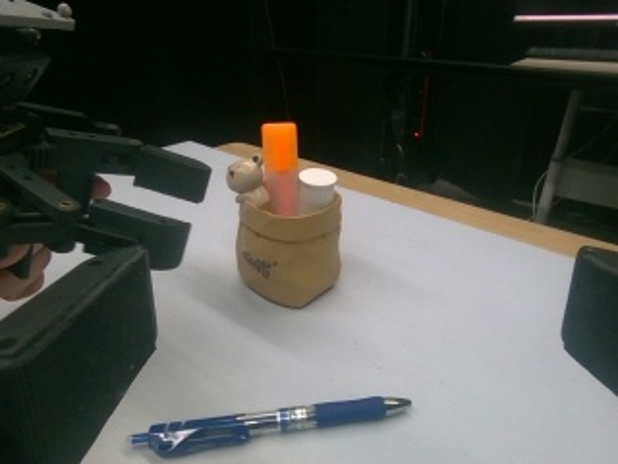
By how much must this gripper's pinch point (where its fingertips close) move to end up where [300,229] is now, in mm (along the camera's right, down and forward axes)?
(-15, -8, 173)

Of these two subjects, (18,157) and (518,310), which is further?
(518,310)

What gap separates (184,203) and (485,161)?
1634mm

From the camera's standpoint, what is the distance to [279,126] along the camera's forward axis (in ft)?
1.035

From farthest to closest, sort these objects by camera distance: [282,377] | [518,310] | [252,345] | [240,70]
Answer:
[240,70] → [518,310] → [252,345] → [282,377]

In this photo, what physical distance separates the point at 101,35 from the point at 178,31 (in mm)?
242

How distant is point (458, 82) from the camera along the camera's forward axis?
73.63 inches

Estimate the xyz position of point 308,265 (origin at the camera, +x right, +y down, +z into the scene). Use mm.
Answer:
(-1, 24, 302)

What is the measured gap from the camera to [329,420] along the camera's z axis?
0.222 m

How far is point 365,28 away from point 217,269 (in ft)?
4.452

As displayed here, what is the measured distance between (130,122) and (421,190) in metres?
1.498

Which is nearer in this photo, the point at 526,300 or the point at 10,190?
the point at 10,190

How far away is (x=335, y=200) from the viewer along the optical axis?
0.306 metres

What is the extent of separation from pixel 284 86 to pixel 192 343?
1.381 meters

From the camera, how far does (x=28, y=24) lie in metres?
0.180

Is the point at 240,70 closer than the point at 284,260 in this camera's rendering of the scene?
No

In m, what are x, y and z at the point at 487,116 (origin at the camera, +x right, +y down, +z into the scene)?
(0.752, -0.484, 1.757)

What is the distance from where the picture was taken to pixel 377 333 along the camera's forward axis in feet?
0.960

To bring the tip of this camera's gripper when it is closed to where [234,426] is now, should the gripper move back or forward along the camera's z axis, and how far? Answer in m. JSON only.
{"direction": "forward", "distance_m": 0.104}

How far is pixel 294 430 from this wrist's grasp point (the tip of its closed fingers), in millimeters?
149

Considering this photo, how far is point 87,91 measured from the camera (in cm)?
99.4

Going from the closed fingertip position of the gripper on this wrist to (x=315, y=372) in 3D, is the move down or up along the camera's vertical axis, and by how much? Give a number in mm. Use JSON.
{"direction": "down", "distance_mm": 81}

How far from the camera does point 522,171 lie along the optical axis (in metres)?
1.676

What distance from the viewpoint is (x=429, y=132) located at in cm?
211.0

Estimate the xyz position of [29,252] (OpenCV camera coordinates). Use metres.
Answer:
(-0.137, 0.010, 0.205)

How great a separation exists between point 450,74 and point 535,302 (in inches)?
36.89

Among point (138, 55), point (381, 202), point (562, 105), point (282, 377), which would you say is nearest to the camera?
point (282, 377)
